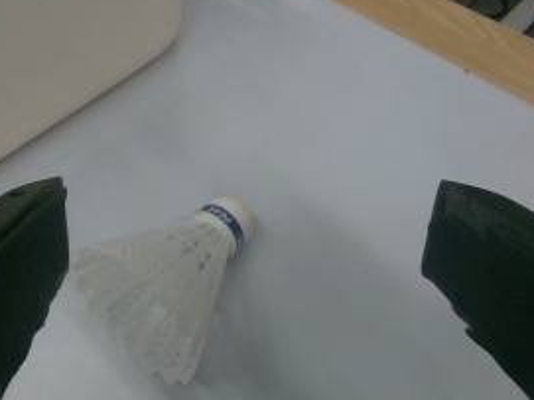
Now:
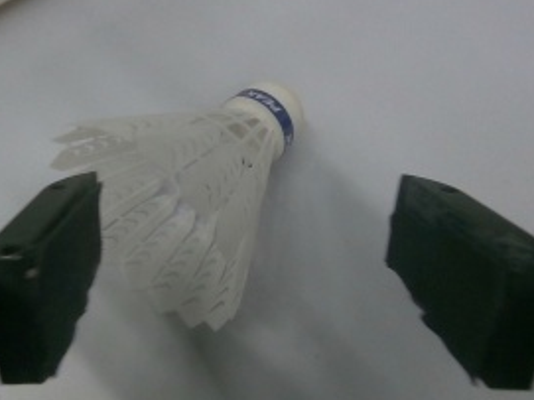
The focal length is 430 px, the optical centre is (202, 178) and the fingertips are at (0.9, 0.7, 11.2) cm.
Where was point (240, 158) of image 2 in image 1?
[202, 258]
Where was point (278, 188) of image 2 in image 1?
[237, 274]
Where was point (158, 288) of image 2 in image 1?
[147, 355]
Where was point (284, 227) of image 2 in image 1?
[243, 304]
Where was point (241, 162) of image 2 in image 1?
[201, 263]
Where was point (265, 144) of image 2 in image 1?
[220, 247]
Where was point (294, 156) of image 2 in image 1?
[250, 249]
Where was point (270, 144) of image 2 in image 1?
[225, 246]
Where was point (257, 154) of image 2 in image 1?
[213, 255]
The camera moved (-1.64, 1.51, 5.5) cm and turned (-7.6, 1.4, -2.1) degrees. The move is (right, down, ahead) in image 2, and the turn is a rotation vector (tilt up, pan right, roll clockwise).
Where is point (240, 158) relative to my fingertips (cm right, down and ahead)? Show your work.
In image 1: (202, 258)
Lens distortion: small
Corrected for the turn = (202, 258) rotated by (7.6, -1.4, 2.1) degrees = (190, 200)
Disparity in x = 190 - 240 = -50 px
Pixels from centre = 190 - 202 = -12 px
Depth = (focal length · move right - pixels from centre · move ahead) / disparity = (430 · (-1.64) - (-12) · 5.5) / (-50) = (-705.2 - (-66)) / (-50) = -639.2 / (-50) = 12.8 cm
Right of the camera = (x - centre x) · depth / focal length = (240 - 202) · 12.8 / 430 = 1.1 cm
Down from the camera = (y - centre y) · depth / focal length = (158 - 178) · 12.8 / 430 = -0.6 cm
Offset = (right, down, depth) - fingertips = (1.1, -0.6, 12.8) - (0.9, 0.7, 11.2) = (0.2, -1.3, 1.6) cm
Is that point where the fingertips would close? no
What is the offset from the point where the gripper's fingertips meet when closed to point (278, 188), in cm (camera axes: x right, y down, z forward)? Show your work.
In image 1: (237, 274)
Lens distortion: small
Corrected for the turn = (237, 274) rotated by (7.6, -1.4, 2.1) degrees = (223, 216)
Disparity in x = 223 - 278 = -55 px
Pixels from centre = 223 - 202 = 21 px
Depth = (focal length · move right - pixels from centre · move ahead) / disparity = (430 · (-1.64) - 21 · 5.5) / (-55) = (-705.2 - 115.5) / (-55) = -820.7 / (-55) = 14.9 cm
Right of the camera = (x - centre x) · depth / focal length = (278 - 202) · 14.9 / 430 = 2.6 cm
Down from the camera = (y - centre y) · depth / focal length = (188 - 178) · 14.9 / 430 = 0.3 cm
Offset = (right, down, depth) - fingertips = (2.6, 0.3, 14.9) - (0.9, 0.7, 11.2) = (1.7, -0.4, 3.7) cm
Is that point where the fingertips would close? no
